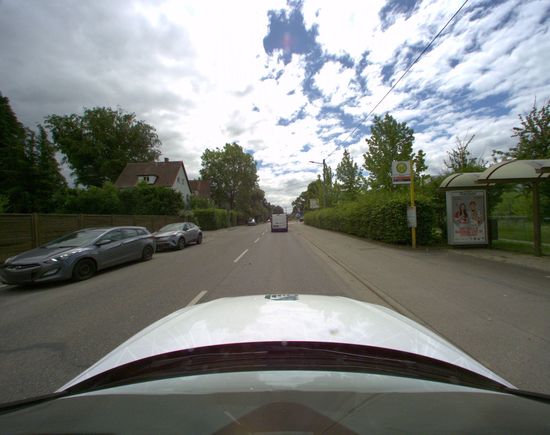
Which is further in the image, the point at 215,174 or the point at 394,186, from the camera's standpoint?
the point at 215,174

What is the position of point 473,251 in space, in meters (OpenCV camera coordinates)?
(6.74, 1.19, 7.14)

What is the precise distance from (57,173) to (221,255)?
26237 millimetres

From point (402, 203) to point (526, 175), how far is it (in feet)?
11.3

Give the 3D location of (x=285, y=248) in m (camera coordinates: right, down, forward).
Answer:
(0.35, 1.55, 10.15)

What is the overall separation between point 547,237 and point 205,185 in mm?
54274

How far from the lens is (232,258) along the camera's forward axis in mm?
7933

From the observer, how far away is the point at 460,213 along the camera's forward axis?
770cm

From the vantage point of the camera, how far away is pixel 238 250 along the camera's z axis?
9879mm

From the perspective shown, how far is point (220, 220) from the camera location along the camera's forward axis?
3219cm

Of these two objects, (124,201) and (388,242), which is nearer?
(388,242)

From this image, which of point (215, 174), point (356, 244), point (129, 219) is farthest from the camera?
point (215, 174)

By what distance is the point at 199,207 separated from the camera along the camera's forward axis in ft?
119

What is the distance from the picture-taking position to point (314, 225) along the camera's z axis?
30.0m

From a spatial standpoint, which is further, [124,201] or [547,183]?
[124,201]

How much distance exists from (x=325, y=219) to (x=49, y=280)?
2041cm

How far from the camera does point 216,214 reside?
3016 centimetres

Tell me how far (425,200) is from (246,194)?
2435 inches

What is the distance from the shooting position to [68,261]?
554 centimetres

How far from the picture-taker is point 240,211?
49564 millimetres

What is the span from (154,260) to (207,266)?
3.27m

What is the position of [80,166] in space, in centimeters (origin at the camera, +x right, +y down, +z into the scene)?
(-3917, -967, 4065)

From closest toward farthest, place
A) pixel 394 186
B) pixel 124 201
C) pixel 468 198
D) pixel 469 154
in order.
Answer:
1. pixel 468 198
2. pixel 394 186
3. pixel 469 154
4. pixel 124 201
